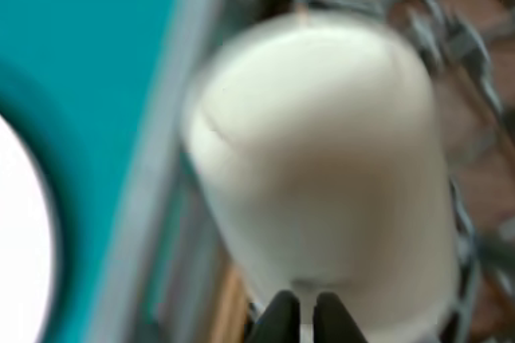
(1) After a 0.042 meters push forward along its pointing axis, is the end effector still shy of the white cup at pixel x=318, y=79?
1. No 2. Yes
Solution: 1.
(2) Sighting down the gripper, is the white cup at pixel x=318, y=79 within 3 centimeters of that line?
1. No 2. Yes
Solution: 1.
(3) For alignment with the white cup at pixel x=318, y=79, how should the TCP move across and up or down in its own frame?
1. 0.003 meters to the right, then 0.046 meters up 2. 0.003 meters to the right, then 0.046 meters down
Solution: 1.
